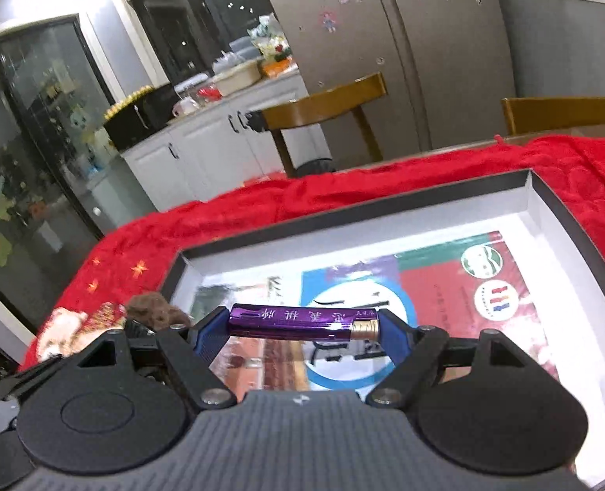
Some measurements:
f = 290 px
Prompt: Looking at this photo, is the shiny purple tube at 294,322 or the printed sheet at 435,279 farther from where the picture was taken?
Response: The printed sheet

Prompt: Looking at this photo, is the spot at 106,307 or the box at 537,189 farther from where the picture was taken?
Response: The spot at 106,307

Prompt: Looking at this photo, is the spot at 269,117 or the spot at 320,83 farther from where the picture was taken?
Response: The spot at 320,83

